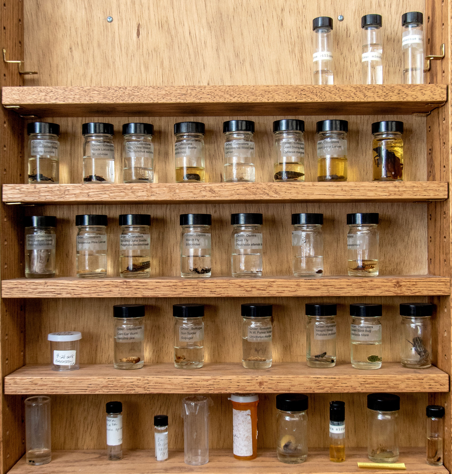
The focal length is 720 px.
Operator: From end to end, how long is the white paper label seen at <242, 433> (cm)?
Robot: 5.1
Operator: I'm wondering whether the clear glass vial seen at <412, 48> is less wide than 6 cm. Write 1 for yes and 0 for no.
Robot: 1
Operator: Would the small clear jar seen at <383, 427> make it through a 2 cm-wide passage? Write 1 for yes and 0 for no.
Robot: 0
